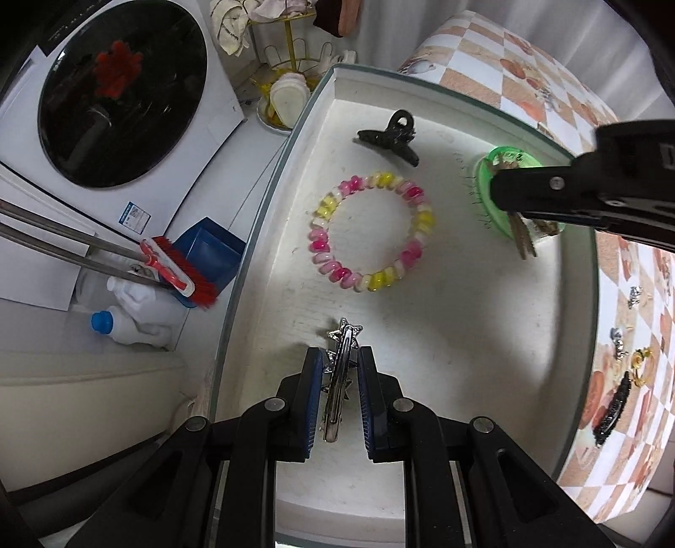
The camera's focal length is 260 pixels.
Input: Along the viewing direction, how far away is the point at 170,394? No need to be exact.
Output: Maybe 623 mm.
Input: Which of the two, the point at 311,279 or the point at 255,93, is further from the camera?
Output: It's the point at 255,93.
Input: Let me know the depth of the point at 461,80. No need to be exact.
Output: About 178 mm.
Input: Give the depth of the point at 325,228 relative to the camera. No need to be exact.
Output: About 140 mm.
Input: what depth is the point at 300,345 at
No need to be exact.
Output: Close to 135 mm.
